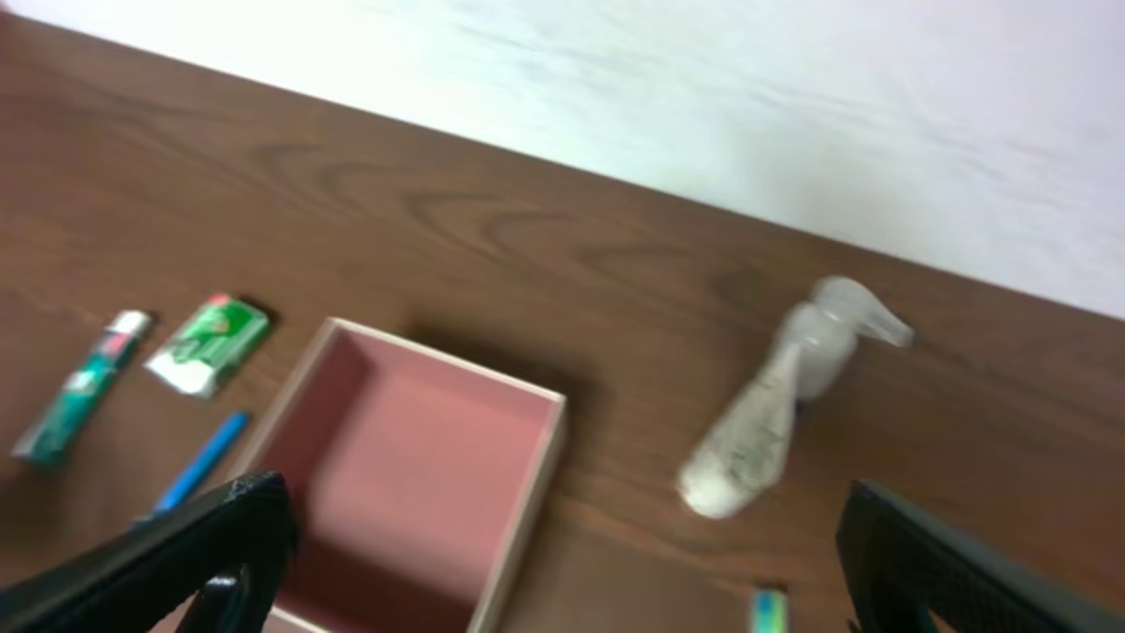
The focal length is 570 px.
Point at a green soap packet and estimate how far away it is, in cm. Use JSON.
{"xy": [208, 345], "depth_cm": 50.4}
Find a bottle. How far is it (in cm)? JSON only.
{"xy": [735, 463], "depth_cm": 31.1}
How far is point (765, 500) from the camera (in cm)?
45.3
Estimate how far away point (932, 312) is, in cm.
52.7
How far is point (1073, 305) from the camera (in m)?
0.525
